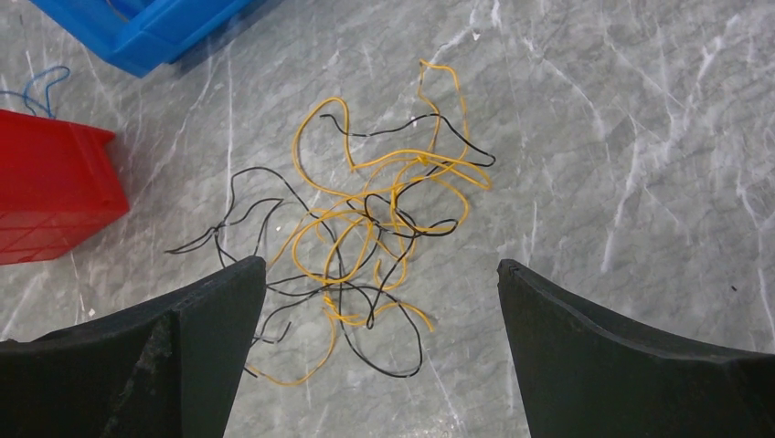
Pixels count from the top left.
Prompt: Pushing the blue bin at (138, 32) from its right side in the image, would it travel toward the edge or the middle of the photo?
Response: the edge

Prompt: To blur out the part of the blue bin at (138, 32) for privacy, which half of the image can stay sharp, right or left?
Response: right

